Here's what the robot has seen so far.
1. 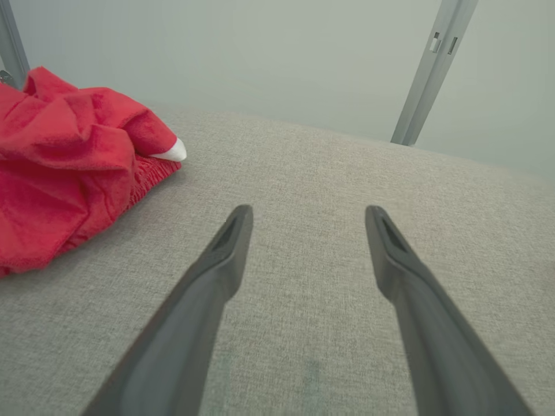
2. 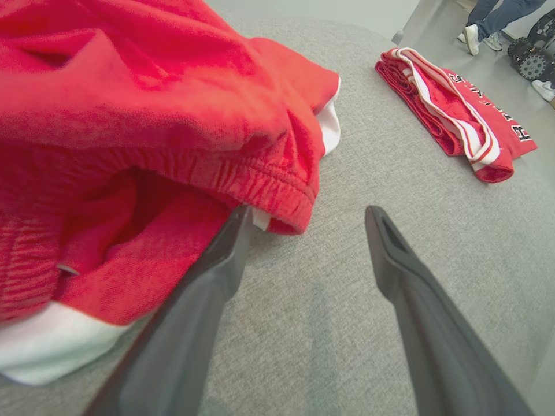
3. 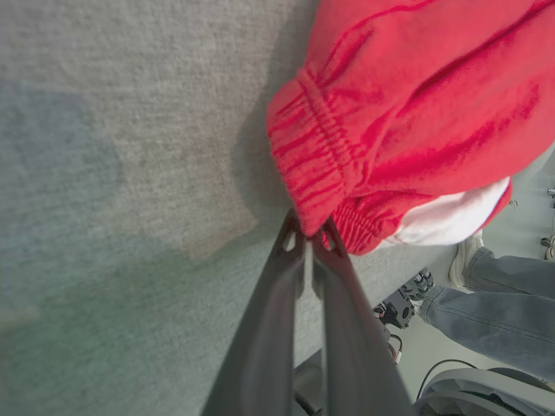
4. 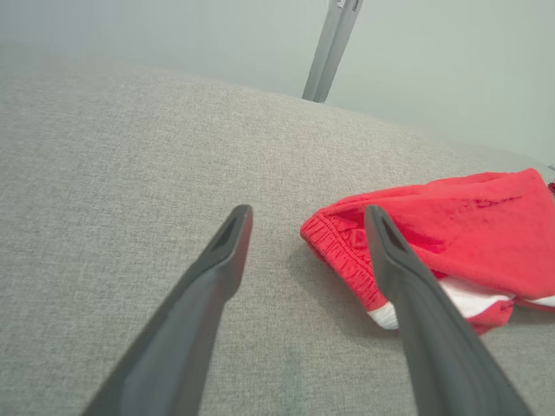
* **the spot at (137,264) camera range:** 178 mm
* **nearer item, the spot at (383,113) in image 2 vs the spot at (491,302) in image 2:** the spot at (491,302) in image 2
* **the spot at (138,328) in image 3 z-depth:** 90 mm
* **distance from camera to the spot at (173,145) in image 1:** 237 mm
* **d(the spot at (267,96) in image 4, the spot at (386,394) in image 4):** 367 mm
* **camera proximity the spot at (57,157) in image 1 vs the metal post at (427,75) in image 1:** the spot at (57,157) in image 1
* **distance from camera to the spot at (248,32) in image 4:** 625 mm
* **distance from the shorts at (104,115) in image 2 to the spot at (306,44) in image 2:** 321 mm
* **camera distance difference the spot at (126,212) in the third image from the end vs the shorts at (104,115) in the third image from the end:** 39 mm
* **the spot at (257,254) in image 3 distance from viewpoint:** 108 mm
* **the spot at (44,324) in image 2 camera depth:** 84 mm
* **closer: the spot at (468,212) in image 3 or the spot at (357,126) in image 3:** the spot at (357,126) in image 3
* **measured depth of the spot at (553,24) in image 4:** 635 mm
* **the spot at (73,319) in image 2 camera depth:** 87 mm
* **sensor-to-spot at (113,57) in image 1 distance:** 703 mm
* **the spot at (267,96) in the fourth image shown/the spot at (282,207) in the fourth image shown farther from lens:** the spot at (267,96) in the fourth image shown
